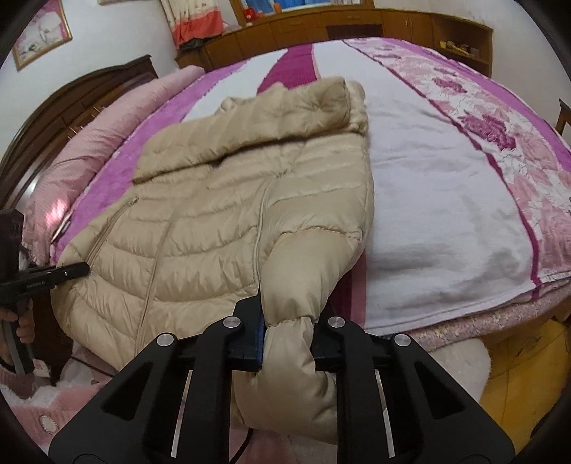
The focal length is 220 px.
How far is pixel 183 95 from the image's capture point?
993 mm

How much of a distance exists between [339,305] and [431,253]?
3.57 inches

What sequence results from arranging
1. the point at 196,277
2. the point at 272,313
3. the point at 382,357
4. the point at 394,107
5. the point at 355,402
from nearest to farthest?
the point at 355,402
the point at 382,357
the point at 272,313
the point at 196,277
the point at 394,107

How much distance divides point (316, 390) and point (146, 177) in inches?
16.73

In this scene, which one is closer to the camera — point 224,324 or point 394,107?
point 224,324

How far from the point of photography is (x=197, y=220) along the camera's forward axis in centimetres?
21.6

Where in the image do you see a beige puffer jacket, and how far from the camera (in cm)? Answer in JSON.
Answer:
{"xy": [221, 221], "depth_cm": 20.5}

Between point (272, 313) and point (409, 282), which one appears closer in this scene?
point (272, 313)

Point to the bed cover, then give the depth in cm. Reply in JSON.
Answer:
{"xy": [445, 178], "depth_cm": 19.2}

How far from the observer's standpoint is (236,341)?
2.88 inches

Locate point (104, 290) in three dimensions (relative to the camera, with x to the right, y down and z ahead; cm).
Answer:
(-21.5, 7.6, 18.8)

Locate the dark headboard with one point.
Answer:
[71, 104]

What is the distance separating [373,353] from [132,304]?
219 millimetres

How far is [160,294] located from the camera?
17.4cm

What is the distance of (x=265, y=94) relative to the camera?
12.97 inches

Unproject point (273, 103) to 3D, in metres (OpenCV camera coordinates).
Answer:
(-0.014, -0.198, 0.306)

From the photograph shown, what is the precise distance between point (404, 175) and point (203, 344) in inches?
9.66

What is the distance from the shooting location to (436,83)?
13.24 inches

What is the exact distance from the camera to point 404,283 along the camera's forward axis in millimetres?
150

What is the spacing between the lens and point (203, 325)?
0.147 m
